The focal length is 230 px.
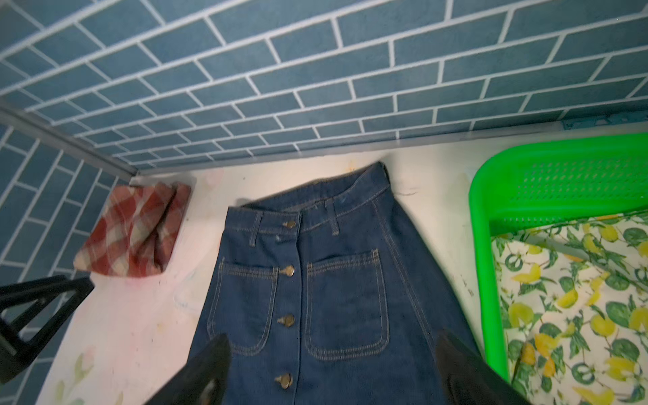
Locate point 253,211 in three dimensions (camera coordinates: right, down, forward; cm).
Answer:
(-14.8, 0.5, 45.2)

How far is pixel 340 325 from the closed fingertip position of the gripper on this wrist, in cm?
27.4

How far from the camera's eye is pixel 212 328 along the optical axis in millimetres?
397

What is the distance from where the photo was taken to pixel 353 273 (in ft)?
1.194

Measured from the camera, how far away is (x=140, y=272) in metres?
0.467

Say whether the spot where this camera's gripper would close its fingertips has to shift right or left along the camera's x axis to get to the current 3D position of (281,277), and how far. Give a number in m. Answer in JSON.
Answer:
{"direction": "left", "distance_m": 0.082}

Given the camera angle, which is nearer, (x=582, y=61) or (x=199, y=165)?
(x=582, y=61)

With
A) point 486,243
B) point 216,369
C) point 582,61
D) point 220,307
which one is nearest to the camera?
point 216,369

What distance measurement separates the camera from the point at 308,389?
32.2 cm

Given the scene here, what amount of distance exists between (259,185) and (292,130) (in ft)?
0.442

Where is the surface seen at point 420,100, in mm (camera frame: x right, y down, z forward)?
(143, -160, 357)

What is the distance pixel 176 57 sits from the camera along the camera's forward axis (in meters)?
0.334

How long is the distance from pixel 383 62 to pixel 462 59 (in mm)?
99

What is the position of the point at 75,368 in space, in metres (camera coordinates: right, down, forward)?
(-0.535, 0.312, 0.478)

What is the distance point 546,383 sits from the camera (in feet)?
0.818

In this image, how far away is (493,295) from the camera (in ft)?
0.731

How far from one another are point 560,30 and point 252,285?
52.7cm

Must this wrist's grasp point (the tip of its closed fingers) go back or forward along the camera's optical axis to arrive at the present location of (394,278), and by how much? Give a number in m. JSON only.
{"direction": "forward", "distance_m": 0.245}

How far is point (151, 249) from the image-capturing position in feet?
1.583

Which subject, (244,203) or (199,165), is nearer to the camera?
(244,203)

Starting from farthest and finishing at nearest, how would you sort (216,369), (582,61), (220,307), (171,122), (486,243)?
1. (171,122)
2. (220,307)
3. (582,61)
4. (486,243)
5. (216,369)

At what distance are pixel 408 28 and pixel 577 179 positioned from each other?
26.0cm

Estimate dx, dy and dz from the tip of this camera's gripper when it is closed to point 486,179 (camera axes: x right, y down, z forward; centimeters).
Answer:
(18.4, -8.3, 17.0)

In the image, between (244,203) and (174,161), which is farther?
(174,161)

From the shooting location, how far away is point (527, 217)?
31.8 cm

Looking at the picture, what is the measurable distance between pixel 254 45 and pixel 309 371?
0.433 metres

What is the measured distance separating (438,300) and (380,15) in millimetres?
339
